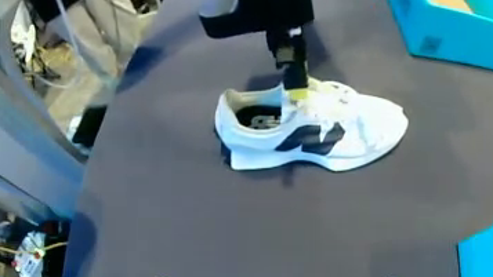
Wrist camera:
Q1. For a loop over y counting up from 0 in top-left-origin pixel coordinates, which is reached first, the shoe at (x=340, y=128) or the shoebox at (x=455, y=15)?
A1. the shoebox

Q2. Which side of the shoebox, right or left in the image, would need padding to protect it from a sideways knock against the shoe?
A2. left

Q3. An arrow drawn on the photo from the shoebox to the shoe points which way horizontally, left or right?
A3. left

